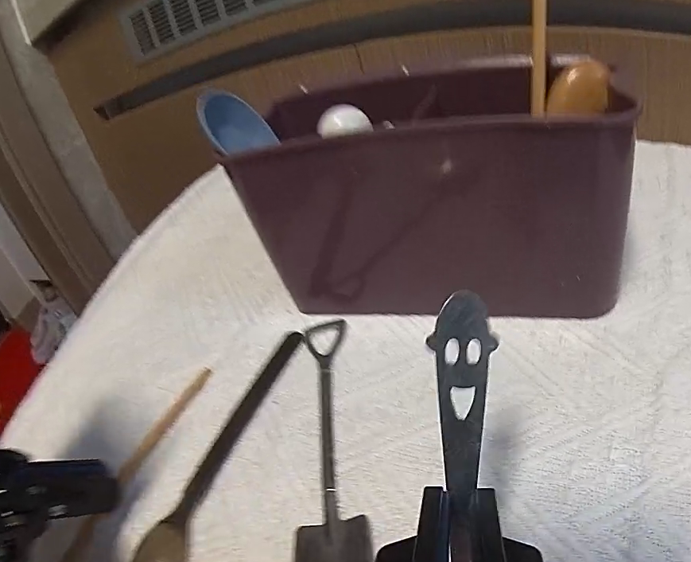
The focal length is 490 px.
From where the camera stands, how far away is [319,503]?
0.606ft

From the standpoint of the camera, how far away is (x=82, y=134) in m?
0.682

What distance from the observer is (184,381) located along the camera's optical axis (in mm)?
272

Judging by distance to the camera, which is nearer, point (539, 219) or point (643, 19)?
point (539, 219)

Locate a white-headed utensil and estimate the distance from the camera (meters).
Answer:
[345, 122], 0.198 meters

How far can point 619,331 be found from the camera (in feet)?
0.656

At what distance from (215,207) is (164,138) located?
246 mm

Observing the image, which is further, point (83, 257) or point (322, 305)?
point (83, 257)

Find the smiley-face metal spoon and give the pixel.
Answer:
[462,392]

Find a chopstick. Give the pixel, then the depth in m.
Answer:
[539,9], 0.192 m

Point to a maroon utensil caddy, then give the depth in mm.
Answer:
[462,225], 204 mm

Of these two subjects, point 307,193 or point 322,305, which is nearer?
point 307,193

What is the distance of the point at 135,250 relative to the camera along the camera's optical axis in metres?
0.430

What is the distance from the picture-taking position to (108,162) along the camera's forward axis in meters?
0.702

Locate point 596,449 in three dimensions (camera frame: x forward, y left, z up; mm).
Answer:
(161, -95, -63)

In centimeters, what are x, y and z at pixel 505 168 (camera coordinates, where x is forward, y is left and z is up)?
(17.8, -5.9, 4.5)

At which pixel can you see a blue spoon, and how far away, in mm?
(231, 122), 228 mm

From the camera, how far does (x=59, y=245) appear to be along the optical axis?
68.0 centimetres

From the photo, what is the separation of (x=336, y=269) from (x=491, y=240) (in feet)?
0.263

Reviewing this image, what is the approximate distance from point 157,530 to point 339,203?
17.0 centimetres

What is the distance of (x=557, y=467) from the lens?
16.1 centimetres

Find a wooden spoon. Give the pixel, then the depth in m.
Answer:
[578, 87], 0.197 m

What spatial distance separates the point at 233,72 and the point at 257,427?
0.415m
